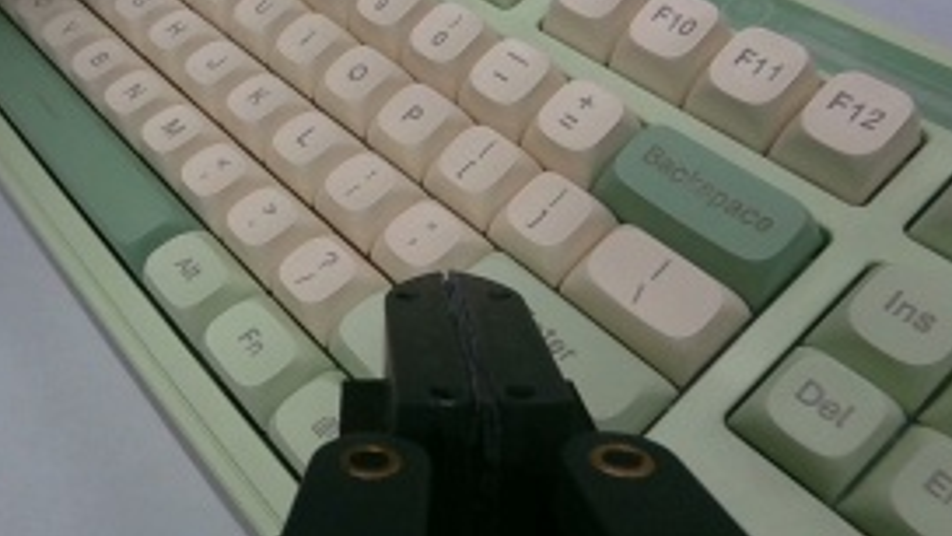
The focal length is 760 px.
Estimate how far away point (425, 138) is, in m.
0.156
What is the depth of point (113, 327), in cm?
15.9
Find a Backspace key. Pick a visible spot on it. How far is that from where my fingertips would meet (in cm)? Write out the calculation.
Where the fingertips would meet: at (440, 331), depth ~ 11.2 cm
Backspace key: at (708, 211), depth ~ 13.0 cm
Ahead = object depth - fingertip depth = 13.0 - 11.2 = 1.8 cm
Right of the fingertips ~ 4.7 cm
Down from the fingertips ~ -1.9 cm
Straight-line distance = sqrt(ahead**2 + right**2 + down**2) = sqrt(1.8**2 + 4.7**2 + (-1.9)**2) = 5.4 cm
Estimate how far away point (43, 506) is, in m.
0.164
